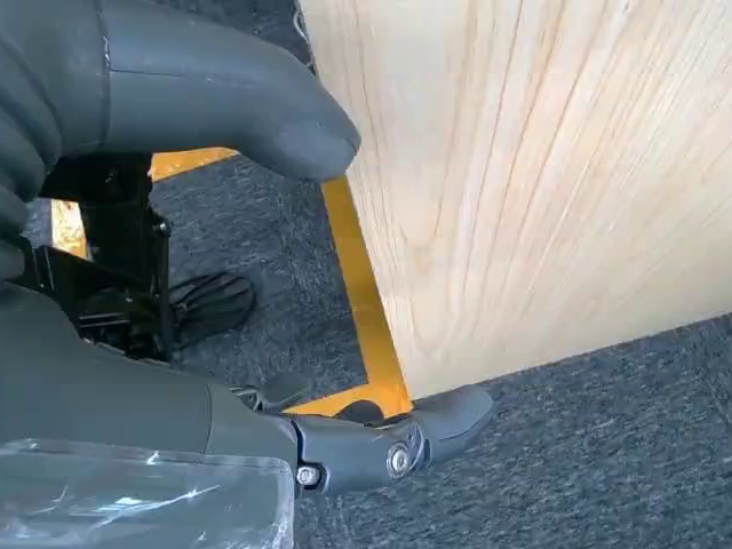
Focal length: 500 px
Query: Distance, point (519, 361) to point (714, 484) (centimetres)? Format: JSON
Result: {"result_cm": 30.9}
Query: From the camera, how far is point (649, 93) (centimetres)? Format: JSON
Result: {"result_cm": 19.1}
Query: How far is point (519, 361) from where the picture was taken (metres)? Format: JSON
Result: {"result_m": 0.688}
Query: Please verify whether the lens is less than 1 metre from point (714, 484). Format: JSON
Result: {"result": true}
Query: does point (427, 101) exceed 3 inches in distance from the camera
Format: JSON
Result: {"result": true}
